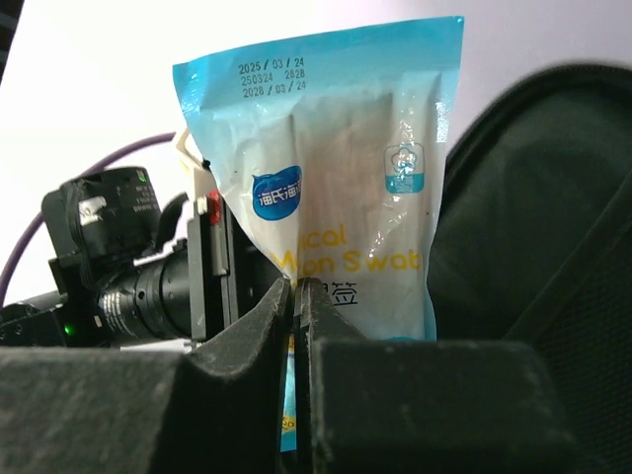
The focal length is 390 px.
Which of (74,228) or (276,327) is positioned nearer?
(276,327)

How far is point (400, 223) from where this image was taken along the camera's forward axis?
14.4 centimetres

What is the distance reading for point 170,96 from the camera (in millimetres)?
498

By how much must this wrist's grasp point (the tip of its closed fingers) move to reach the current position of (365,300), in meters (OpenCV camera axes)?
(0.028, 0.007, 0.006)

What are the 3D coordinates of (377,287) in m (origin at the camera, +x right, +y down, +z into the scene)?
(0.024, 0.019, 0.153)

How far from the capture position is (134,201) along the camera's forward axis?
252 mm

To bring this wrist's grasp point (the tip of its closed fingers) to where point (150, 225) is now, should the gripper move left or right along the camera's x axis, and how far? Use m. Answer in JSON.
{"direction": "left", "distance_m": 0.103}

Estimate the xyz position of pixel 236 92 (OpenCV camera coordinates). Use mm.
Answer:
(-25, -46, 120)

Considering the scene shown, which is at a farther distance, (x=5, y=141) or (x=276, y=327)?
(x=5, y=141)

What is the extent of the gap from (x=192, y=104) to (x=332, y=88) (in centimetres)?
4.4

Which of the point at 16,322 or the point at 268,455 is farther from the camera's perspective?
the point at 16,322

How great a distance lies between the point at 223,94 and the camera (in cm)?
11.9

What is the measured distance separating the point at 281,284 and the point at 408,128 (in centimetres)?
6.9

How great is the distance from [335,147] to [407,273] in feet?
0.184

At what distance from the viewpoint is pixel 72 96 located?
19.68 inches

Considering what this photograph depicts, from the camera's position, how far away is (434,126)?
0.135 m

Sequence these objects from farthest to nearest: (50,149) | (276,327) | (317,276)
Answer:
(50,149) → (317,276) → (276,327)

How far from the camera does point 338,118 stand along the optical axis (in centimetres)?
12.9

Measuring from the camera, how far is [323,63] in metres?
0.122

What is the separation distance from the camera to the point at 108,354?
0.033 metres

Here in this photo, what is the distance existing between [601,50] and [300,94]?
497 mm

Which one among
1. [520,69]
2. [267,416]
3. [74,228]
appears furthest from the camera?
[520,69]

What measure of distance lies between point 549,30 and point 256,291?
47.7 cm

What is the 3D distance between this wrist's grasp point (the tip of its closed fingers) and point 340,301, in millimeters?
19

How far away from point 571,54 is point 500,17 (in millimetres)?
94

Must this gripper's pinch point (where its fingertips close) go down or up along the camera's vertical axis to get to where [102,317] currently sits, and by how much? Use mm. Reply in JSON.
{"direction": "down", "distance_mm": 34}

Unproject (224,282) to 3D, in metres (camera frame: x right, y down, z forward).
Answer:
(-0.049, 0.022, 0.206)
